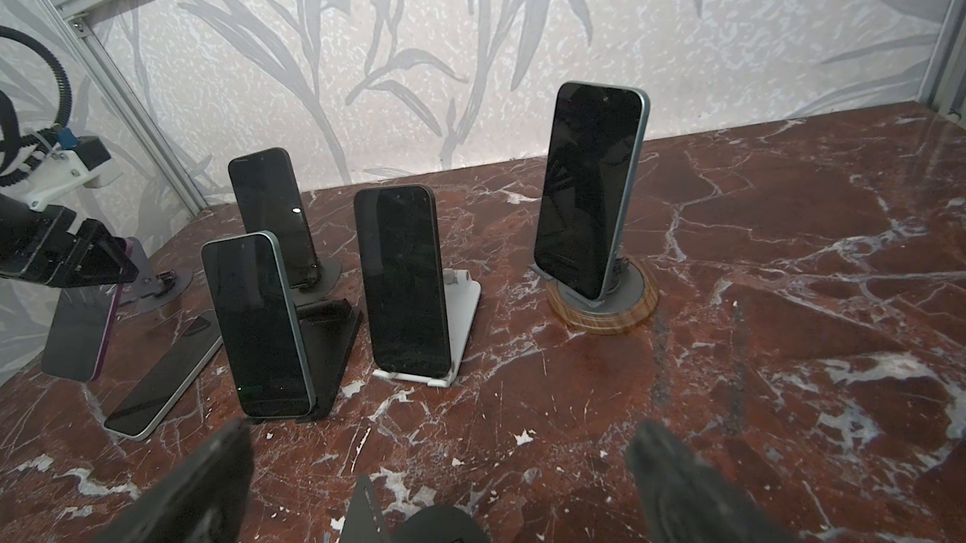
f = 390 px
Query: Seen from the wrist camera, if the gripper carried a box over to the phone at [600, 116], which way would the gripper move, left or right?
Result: right
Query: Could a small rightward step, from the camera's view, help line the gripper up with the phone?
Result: yes
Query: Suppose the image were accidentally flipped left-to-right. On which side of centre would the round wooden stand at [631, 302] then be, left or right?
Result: left
